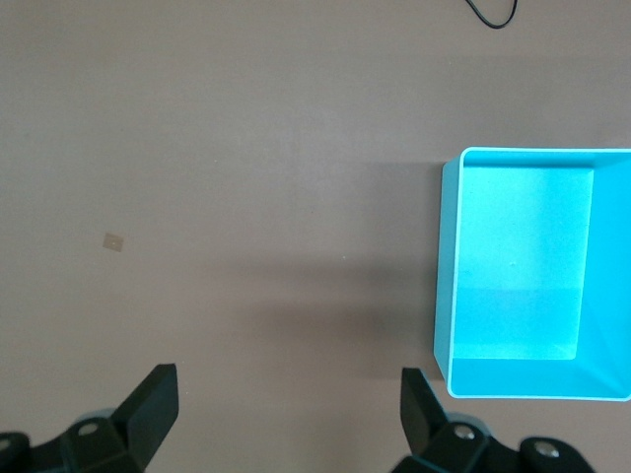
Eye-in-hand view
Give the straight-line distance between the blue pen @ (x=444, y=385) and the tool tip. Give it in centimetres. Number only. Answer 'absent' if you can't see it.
absent
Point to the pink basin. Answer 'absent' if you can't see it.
absent
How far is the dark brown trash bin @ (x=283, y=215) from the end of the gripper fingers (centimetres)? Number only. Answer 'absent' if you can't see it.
absent
